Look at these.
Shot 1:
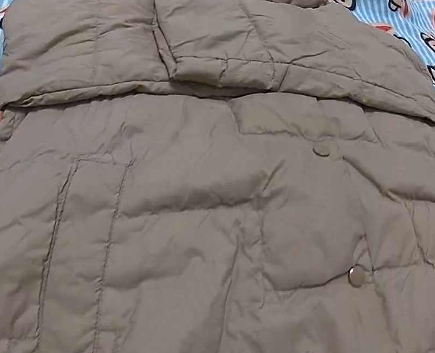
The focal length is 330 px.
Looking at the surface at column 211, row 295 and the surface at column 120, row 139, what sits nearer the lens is the surface at column 211, row 295.
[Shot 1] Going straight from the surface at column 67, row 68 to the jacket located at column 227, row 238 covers 19.5 cm.
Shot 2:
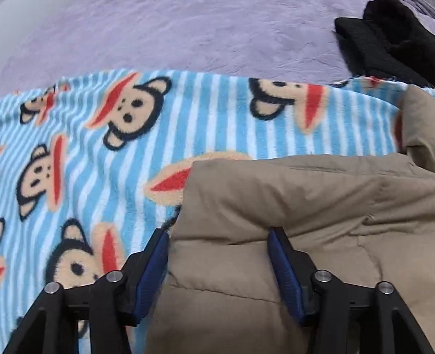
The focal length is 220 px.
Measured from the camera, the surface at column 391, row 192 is 10.3 cm away.
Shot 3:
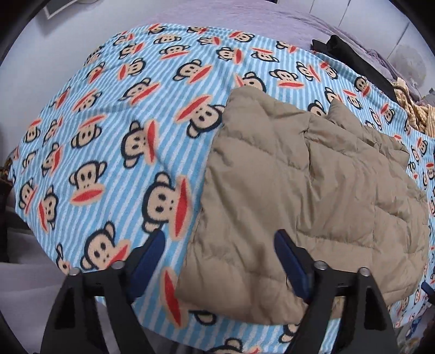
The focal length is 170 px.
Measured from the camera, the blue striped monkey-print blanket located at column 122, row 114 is 24.6 cm away.
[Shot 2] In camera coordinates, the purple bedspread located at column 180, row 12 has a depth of 31.6 cm.
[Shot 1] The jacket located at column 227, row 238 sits 21.8 cm from the camera.
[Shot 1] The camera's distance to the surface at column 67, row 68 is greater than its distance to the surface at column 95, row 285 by 7.3 cm.
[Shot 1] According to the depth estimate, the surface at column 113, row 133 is 24.6 cm from the camera.
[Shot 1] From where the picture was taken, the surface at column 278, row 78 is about 31.0 cm away.
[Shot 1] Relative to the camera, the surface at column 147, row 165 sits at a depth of 23.4 cm.
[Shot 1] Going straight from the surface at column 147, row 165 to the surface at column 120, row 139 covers 3.3 cm.
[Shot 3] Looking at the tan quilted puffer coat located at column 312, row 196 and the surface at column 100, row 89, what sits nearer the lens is the tan quilted puffer coat located at column 312, row 196.
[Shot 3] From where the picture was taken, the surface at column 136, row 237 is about 19.2 cm away.
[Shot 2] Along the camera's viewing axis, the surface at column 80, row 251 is 12.5 cm out.
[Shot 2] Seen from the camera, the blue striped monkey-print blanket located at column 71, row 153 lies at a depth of 16.5 cm.
